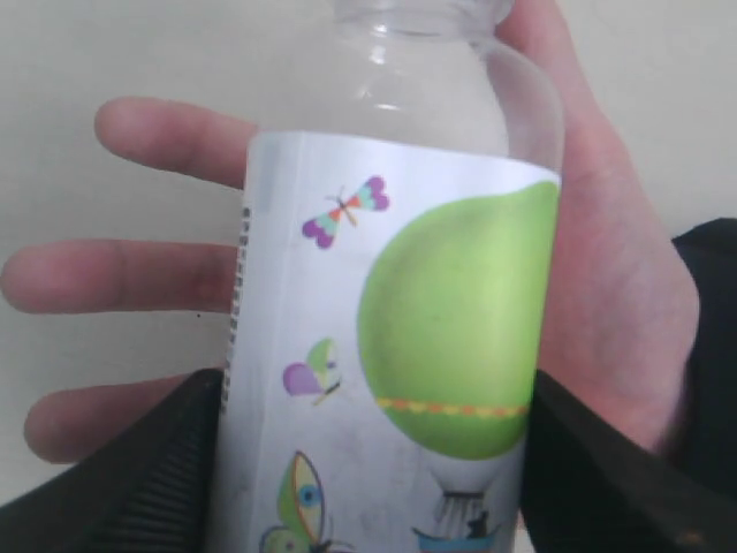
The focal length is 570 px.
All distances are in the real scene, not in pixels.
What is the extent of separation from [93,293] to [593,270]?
0.112m

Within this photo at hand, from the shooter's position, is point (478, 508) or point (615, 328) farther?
point (615, 328)

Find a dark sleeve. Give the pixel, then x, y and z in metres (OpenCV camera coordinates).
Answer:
(714, 346), at (0.083, 0.022, 0.136)

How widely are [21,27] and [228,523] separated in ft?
0.646

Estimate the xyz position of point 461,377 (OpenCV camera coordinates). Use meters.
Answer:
(0.014, 0.019, 0.086)

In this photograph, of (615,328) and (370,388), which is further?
(615,328)

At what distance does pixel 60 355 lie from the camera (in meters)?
0.199

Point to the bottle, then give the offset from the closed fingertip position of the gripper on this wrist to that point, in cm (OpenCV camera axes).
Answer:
(392, 334), offset (0.2, -2.2, -3.6)

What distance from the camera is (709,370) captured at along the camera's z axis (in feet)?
0.443

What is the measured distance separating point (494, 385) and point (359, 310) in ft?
0.080

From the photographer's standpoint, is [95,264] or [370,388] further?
[95,264]

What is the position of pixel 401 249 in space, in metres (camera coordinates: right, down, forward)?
(0.005, -0.001, 0.084)

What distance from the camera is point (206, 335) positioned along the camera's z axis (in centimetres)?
20.1

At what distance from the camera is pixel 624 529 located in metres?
0.071

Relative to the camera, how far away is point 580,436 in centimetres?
8.4

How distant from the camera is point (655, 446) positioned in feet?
0.455

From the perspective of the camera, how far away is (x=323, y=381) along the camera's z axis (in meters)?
0.085

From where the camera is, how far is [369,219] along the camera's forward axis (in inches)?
3.32
